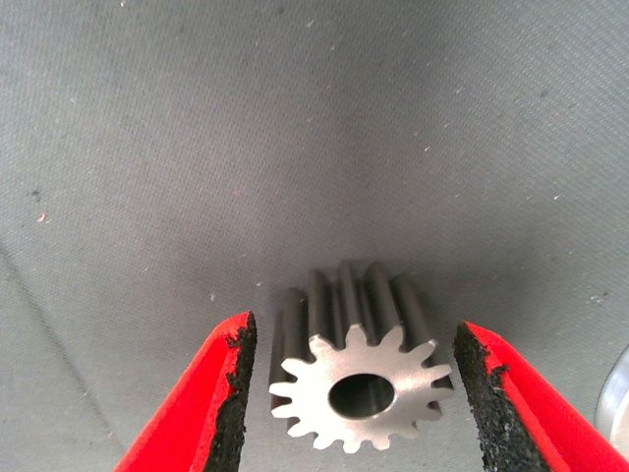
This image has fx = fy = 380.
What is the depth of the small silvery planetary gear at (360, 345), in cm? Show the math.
Physical size ≈ 3.8 cm
Edge pixels: (360, 279), (360, 445)
Apparent size = 445 - 279 = 166 px
Depth = focal length * physical size / apparent size = 380 * 3.8 / 166 = 8.7 cm
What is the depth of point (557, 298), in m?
0.103
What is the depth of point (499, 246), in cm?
9.4
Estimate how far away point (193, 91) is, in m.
0.073
